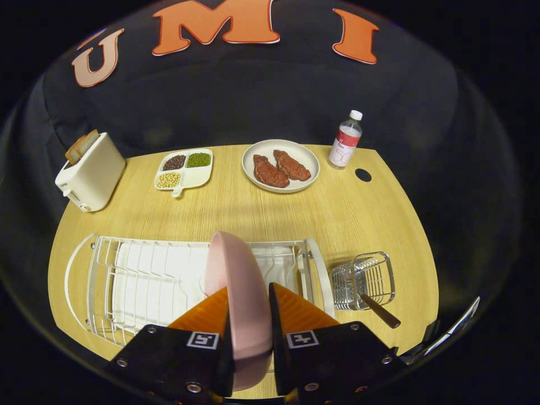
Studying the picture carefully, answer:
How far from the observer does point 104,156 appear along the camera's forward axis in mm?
331

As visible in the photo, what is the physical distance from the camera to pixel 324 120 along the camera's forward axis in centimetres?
50.7

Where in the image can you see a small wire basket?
[364,278]

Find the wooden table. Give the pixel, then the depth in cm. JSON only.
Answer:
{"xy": [246, 211], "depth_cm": 37.0}

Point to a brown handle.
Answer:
(381,311)

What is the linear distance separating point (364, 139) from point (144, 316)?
32.85 inches

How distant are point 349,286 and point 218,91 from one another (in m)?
0.579

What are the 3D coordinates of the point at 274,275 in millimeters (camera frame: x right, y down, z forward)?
(10, 140, 285)

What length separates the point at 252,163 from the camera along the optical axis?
0.446 metres

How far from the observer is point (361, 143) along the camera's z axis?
0.589m

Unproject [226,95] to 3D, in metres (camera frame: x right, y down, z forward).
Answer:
(-0.110, -0.343, 0.423)

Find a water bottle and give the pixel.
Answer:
(345, 140)

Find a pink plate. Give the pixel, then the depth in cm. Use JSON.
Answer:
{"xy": [236, 281], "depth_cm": 10.0}

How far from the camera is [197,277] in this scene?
0.271 meters

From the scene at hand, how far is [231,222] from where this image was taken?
35.1 centimetres

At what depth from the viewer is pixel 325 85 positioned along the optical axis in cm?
40.2

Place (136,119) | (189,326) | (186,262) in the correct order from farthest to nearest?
(136,119), (186,262), (189,326)

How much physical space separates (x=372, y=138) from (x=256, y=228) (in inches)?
22.23

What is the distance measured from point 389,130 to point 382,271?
0.559 m

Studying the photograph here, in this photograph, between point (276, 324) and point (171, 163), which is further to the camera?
point (171, 163)

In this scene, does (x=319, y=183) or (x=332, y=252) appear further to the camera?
(x=319, y=183)

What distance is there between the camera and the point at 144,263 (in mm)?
269

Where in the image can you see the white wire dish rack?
(139, 281)
